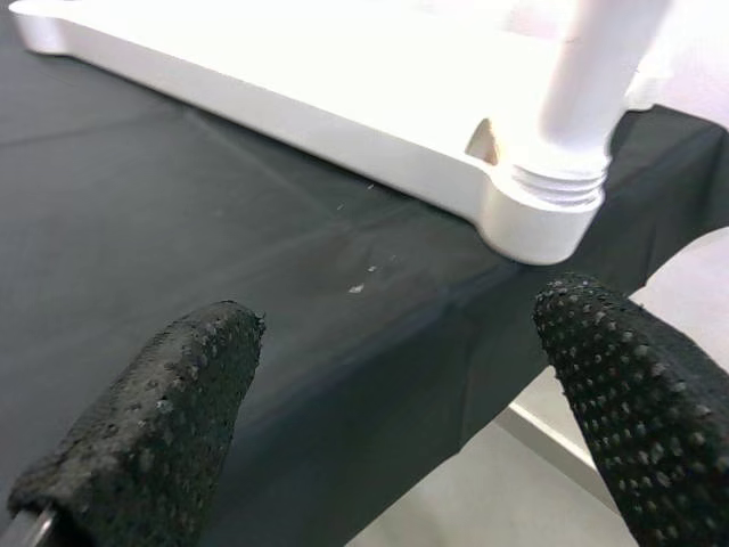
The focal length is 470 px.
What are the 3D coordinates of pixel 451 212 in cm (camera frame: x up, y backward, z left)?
(3.6, -26.8, -4.8)

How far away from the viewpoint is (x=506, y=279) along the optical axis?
0.234 m

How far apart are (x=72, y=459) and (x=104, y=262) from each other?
152 mm

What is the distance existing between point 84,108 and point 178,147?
0.293ft

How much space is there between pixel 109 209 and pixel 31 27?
28.3cm

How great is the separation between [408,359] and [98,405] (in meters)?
0.149

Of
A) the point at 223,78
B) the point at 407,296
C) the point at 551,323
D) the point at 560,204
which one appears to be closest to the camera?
the point at 551,323

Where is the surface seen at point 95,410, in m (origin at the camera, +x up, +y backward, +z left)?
(-0.018, -0.060, 0.036)

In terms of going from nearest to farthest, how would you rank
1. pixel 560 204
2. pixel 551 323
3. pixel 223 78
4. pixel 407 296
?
pixel 551 323 → pixel 407 296 → pixel 560 204 → pixel 223 78

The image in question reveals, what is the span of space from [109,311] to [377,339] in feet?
0.326

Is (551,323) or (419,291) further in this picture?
(419,291)

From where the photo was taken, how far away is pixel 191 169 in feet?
0.826

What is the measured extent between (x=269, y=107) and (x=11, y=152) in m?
0.148

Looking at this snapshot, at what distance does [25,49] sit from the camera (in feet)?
1.247

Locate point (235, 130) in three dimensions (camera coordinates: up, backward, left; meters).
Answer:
(0.094, -0.298, 0.088)

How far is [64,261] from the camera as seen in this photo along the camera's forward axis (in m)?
0.182

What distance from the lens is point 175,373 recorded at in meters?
0.065

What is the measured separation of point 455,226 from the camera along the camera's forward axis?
0.776 feet

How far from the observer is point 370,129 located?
272mm

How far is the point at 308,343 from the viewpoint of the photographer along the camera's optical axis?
163 mm

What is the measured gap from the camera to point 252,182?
0.813ft

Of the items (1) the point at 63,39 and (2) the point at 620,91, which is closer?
(2) the point at 620,91

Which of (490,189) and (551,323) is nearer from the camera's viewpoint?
(551,323)
